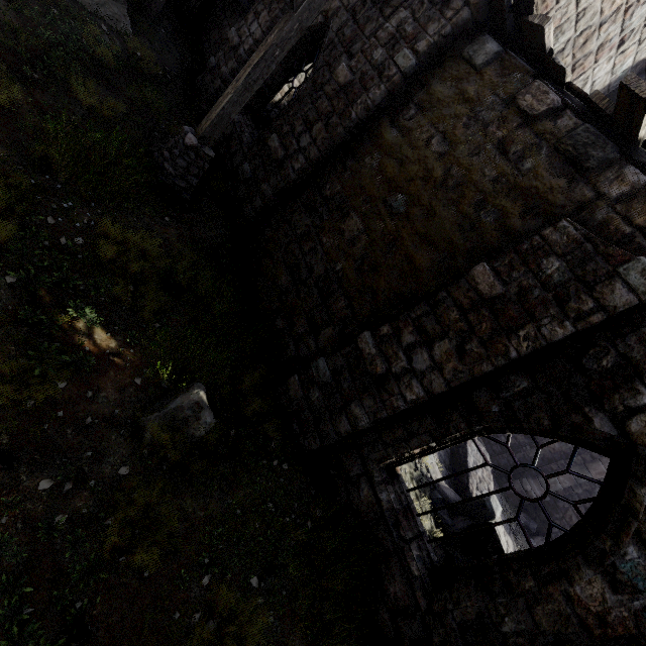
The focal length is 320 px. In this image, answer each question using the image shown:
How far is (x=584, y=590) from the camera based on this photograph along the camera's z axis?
364 centimetres

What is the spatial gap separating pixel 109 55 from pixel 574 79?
10.6 m

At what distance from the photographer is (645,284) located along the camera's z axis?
3.57 meters

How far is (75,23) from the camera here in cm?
658

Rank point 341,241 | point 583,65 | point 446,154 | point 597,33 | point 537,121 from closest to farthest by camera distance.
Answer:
point 537,121 → point 446,154 → point 341,241 → point 597,33 → point 583,65

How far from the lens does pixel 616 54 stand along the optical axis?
24.2ft

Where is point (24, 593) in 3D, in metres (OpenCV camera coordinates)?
(-2.64, 2.39, 2.86)

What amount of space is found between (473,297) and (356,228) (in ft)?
8.78

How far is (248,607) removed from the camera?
144 inches

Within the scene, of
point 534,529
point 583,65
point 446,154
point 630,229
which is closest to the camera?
point 630,229

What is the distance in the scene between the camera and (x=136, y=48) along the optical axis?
809 cm

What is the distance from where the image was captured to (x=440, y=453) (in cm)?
1118

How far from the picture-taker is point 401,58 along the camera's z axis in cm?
591

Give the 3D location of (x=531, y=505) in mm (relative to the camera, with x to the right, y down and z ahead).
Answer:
(9856, 8615, 15273)

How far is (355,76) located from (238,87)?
2.39 m

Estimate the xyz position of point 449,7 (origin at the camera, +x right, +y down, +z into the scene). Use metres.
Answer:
(2.18, -5.44, 5.57)

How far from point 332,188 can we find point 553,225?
4089 millimetres

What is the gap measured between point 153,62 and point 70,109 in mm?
3935

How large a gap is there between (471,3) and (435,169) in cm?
271

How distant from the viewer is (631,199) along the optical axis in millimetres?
4027

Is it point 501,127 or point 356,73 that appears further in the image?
point 356,73

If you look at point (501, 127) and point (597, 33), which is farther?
point (597, 33)

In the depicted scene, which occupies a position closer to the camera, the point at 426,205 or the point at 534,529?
the point at 426,205
